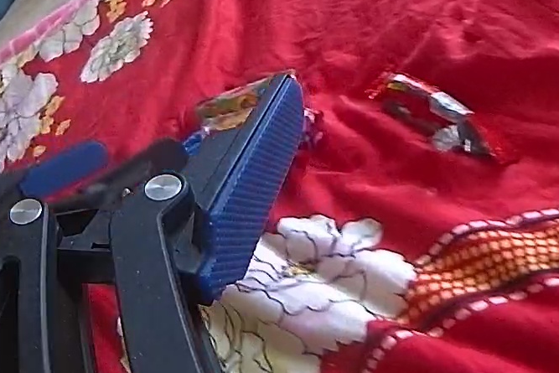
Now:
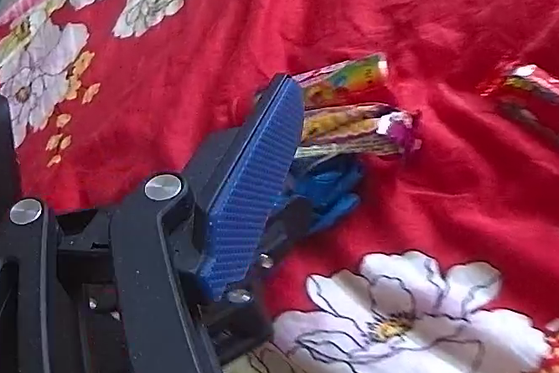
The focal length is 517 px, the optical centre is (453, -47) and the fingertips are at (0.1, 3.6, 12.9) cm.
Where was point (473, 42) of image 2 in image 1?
[365, 62]
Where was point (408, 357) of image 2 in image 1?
[310, 286]
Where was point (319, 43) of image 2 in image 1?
[248, 71]
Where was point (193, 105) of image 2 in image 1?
[149, 124]
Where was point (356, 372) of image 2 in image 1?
[269, 297]
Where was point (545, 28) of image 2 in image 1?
[418, 45]
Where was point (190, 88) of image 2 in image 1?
[147, 113]
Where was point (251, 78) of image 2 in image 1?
[196, 99]
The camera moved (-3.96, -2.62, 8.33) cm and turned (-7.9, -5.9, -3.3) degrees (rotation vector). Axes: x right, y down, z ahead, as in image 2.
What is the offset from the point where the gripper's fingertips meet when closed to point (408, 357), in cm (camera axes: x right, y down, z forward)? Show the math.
Match in image 1: (310, 286)
Lens distortion: too large to triangulate
Depth ≈ 15.4 cm
Right of the camera ≈ -1.8 cm
Down from the camera ≈ 15.7 cm
From the fingertips = (right, down, depth) - fingertips = (-1.8, 15.7, 15.4) - (0.1, 3.6, 12.9) = (-1.9, 12.1, 2.5) cm
Is that point where the fingertips would close? no
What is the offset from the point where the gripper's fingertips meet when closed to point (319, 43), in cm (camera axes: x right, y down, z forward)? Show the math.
Match in image 1: (248, 71)
Lens distortion: too large to triangulate
Depth ≈ 31.3 cm
Right of the camera ≈ -8.4 cm
Down from the camera ≈ 5.6 cm
From the fingertips = (right, down, depth) - fingertips = (-8.4, 5.6, 31.3) - (0.1, 3.6, 12.9) = (-8.5, 2.0, 18.4) cm
Is that point where the fingertips would close? no
